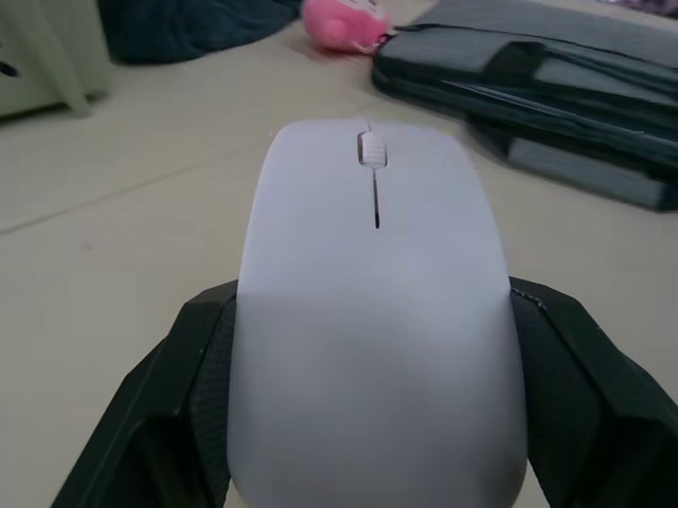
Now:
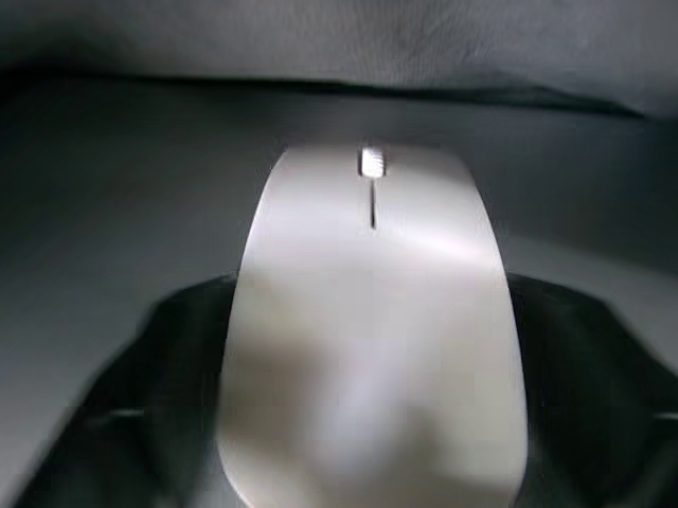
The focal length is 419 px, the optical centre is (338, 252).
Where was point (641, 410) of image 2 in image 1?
on the gripper
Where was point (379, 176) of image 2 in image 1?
moved
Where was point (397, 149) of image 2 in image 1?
on the gripper
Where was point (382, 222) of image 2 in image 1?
moved
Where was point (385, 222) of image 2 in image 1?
moved
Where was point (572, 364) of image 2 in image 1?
on the gripper
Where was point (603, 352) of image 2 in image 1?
on the gripper
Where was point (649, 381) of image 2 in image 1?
on the gripper
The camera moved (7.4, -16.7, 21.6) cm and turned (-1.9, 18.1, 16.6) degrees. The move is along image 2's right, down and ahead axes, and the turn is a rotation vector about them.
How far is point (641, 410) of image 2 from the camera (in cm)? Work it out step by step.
In image 1: it moves with the camera, so can't triangulate
Depth ≈ 5.6 cm
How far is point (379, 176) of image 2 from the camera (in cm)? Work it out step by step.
In image 1: it moved, so can't triangulate
Depth ≈ 9.3 cm
